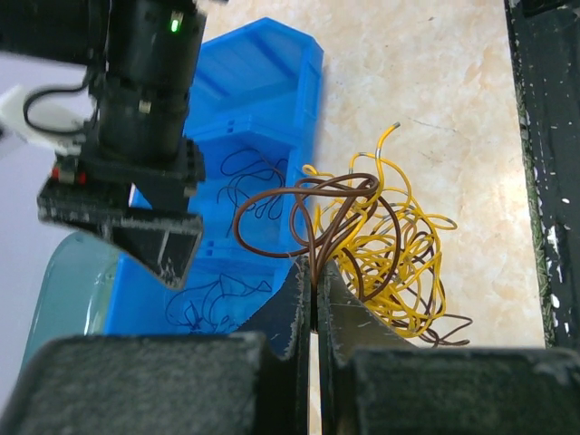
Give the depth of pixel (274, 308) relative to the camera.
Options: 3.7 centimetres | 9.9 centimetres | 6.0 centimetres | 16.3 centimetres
9.9 centimetres

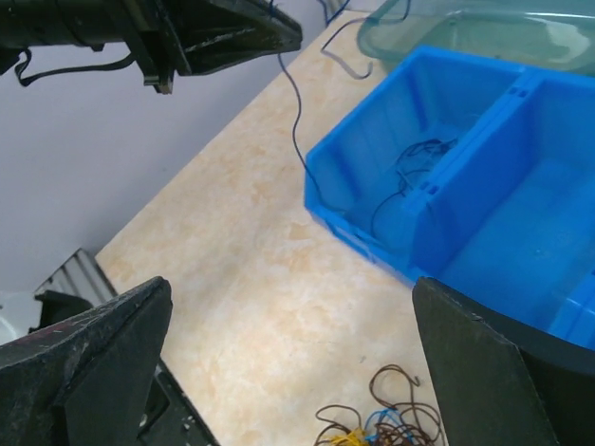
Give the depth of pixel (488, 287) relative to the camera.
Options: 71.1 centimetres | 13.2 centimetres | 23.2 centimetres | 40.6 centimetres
40.6 centimetres

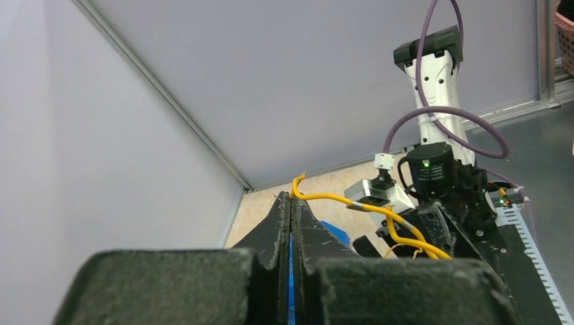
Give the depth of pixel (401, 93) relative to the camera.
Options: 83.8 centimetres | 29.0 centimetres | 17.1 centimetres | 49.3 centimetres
83.8 centimetres

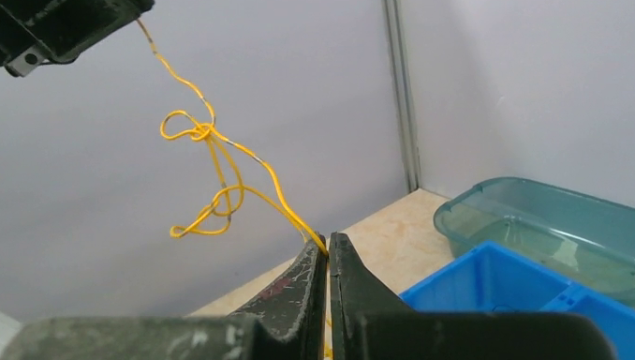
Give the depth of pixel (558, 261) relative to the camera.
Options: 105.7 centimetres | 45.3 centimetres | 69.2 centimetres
69.2 centimetres

